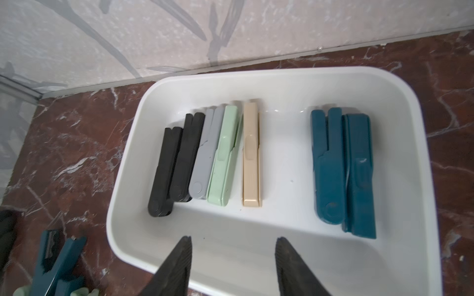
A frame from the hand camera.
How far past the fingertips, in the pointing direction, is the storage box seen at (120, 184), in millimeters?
132 millimeters
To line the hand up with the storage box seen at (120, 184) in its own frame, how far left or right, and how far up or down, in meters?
left 0.164 meters, then down 0.064 meters
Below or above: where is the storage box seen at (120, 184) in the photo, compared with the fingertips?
above
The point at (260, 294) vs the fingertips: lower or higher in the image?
lower
